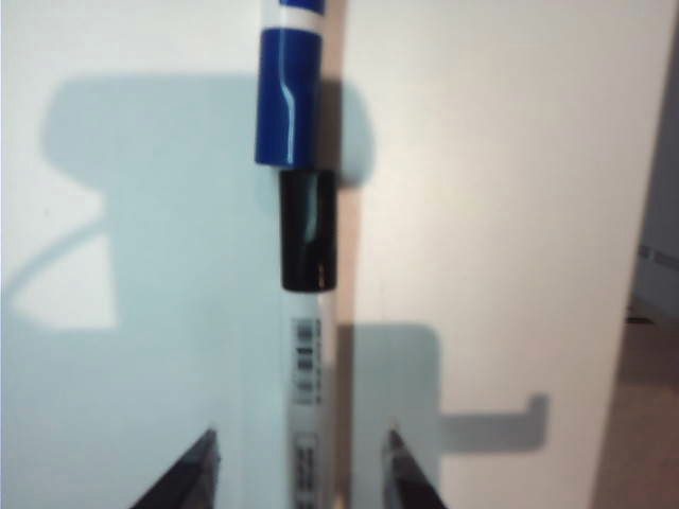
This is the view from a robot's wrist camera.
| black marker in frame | Yes. |
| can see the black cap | Yes. |
